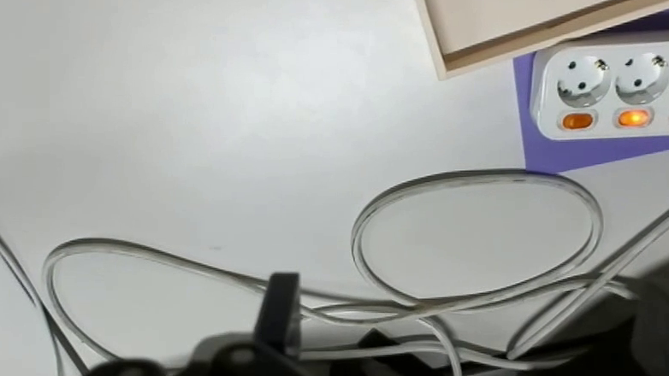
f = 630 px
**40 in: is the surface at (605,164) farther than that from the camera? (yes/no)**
no

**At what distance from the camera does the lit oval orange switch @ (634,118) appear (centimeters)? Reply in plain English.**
The camera is separated from the lit oval orange switch @ (634,118) by 47.3 cm.

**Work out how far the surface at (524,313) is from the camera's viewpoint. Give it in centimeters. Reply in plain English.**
Seen from the camera, the surface at (524,313) lies at a depth of 60.5 cm.

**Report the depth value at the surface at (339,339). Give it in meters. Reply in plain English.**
The range from the camera to the surface at (339,339) is 0.628 m.

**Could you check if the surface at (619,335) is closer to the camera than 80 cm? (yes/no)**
yes

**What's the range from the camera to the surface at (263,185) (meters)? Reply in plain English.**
The camera is separated from the surface at (263,185) by 0.555 m.

